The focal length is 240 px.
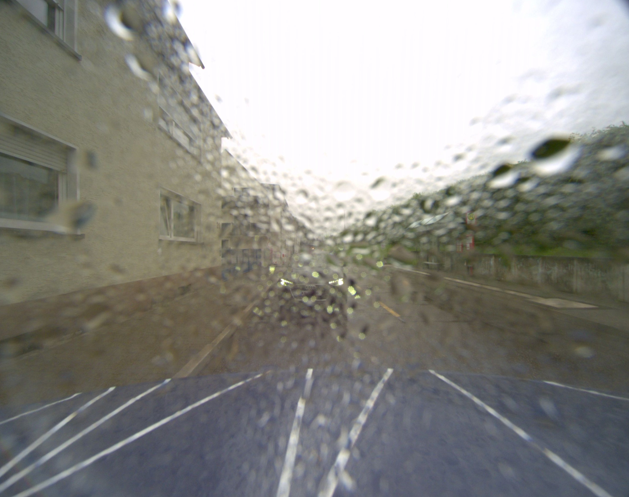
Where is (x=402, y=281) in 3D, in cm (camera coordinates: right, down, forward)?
(431, 163, 1168)

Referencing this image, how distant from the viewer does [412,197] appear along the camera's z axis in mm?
20748

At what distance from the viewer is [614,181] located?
7.30 m

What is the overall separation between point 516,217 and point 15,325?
52.0 ft

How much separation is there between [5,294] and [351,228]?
4841 cm

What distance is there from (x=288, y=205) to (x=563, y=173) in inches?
1347

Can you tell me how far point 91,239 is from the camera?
401cm

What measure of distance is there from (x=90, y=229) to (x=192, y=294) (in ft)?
13.0

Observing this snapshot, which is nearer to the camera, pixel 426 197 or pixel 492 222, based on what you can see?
pixel 492 222

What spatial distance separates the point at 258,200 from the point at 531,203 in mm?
21306

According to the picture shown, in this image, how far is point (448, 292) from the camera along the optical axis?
9.36 meters

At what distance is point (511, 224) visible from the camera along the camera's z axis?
1148 centimetres

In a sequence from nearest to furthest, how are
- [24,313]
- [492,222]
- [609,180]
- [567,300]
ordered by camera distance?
[24,313] → [567,300] → [609,180] → [492,222]

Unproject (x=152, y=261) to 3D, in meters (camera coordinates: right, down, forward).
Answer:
(-3.90, 0.33, 5.61)

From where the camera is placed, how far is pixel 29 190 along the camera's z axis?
3.50 metres

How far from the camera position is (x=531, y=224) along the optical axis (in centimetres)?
1050

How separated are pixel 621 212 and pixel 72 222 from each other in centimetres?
1382

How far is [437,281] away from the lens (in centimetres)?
1050

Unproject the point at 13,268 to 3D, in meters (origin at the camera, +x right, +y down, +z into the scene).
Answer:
(-3.79, 0.25, 2.92)

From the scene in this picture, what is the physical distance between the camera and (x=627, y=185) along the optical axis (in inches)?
278

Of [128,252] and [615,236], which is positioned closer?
[128,252]

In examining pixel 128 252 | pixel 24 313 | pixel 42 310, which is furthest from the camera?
pixel 128 252

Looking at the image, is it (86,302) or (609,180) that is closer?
(86,302)
